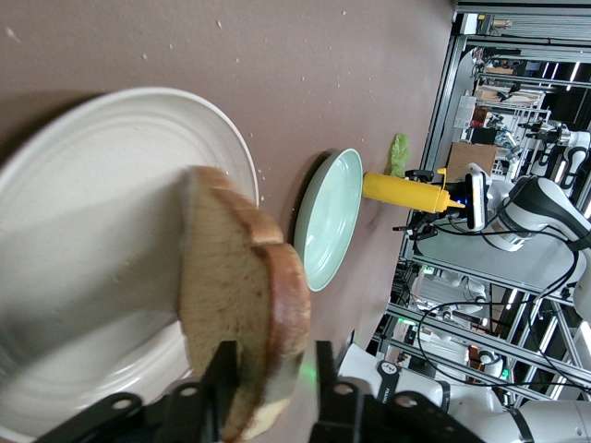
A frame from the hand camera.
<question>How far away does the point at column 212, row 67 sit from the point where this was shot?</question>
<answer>24.2cm</answer>
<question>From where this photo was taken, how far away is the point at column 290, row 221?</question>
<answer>42.3cm</answer>
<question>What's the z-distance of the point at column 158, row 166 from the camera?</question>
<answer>21.0cm</answer>
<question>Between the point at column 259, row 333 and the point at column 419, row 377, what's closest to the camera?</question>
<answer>The point at column 259, row 333</answer>
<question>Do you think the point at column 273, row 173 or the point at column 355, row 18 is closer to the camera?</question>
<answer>The point at column 273, row 173</answer>
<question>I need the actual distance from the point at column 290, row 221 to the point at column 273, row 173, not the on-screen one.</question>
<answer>8.2cm</answer>
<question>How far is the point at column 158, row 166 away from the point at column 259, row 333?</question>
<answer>12.6cm</answer>
